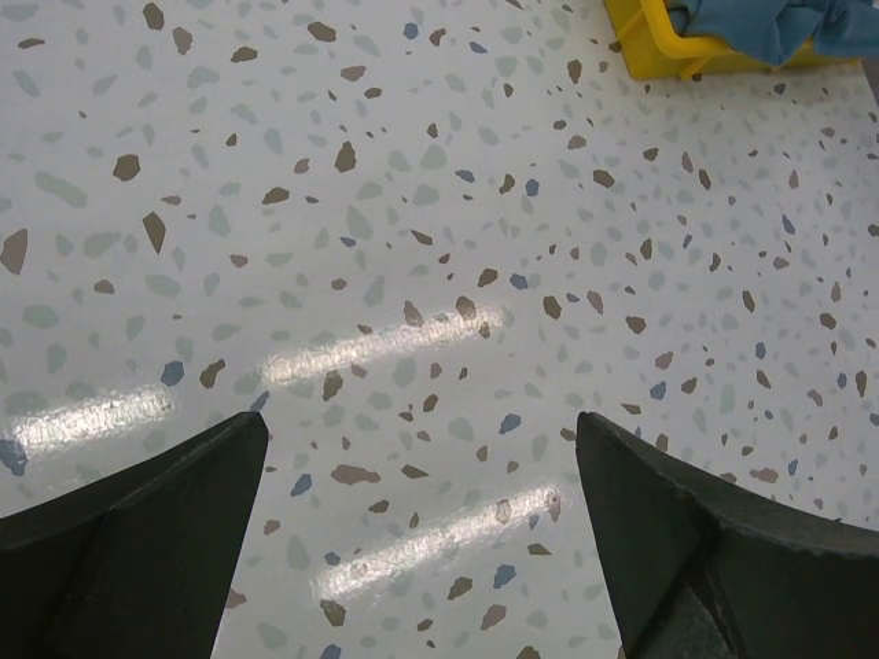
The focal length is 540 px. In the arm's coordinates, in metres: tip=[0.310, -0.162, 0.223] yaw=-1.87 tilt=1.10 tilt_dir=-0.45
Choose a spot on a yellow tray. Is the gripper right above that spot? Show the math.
Yellow tray: at (654, 51)
Where the gripper would land: (336, 443)
Gap right in the image ≈ 0.245 m
Gap up in the image ≈ 0.328 m
Image right, in the arm's axes = (cos(yaw), sin(yaw)) = (cos(-1.87), sin(-1.87)) = (-0.295, -0.956)
Image up, in the arm's axes = (-sin(yaw), cos(yaw)) = (0.956, -0.295)
Move = gap right × image right + gap up × image up = 0.245 × (-0.295, -0.956) + 0.328 × (0.956, -0.295) = (0.241, -0.331) m
Goal = tip + move = (0.310, -0.162) + (0.241, -0.331) = (0.551, -0.493) m
Length of the move = √(0.241² + (-0.331)²) = 0.409 m
Lined up (within 0.02 m)? 0.409 ≥ 0.02, so no
